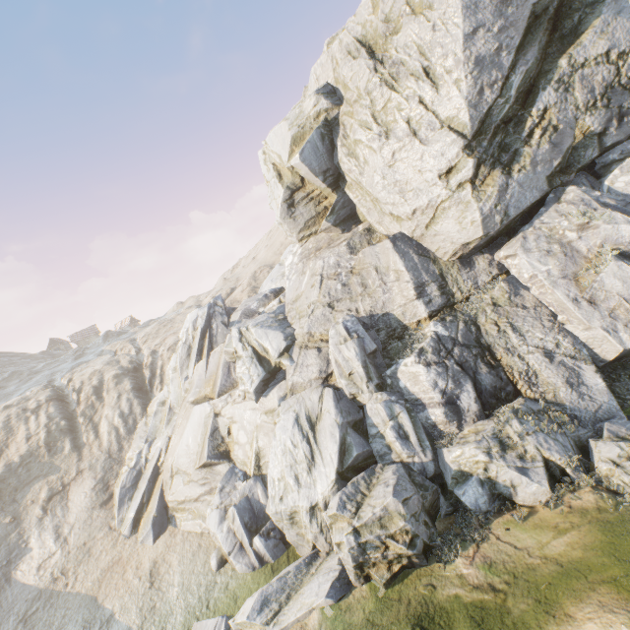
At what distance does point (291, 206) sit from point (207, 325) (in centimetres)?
1158

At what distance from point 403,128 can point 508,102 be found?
4.40m

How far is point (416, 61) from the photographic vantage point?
14.4 metres

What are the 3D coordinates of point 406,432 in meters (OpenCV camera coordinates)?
(3.80, 4.91, 13.15)

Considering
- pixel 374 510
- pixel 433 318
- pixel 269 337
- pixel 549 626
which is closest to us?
pixel 549 626

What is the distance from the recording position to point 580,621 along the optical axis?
661 cm

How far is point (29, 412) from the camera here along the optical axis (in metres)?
32.8

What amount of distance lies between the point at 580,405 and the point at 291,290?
53.5 ft

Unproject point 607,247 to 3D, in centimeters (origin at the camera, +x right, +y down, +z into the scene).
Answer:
(1132, -261, 1217)

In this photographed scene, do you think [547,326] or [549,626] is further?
[547,326]

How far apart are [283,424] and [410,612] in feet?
29.2

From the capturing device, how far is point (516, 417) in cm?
1161

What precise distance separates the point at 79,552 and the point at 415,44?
109 feet

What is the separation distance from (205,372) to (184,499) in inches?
324

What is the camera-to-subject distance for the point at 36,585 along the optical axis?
18234 millimetres

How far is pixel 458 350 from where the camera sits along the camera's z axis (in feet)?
46.1

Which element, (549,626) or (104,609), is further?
(104,609)

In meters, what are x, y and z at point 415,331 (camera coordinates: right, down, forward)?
(4.92, 0.79, 15.38)

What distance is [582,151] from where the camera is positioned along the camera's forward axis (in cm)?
1377

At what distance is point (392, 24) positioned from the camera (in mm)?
15367

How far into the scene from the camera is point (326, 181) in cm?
1991

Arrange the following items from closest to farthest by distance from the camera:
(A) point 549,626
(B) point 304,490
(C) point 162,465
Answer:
(A) point 549,626, (B) point 304,490, (C) point 162,465

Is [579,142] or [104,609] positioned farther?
[104,609]
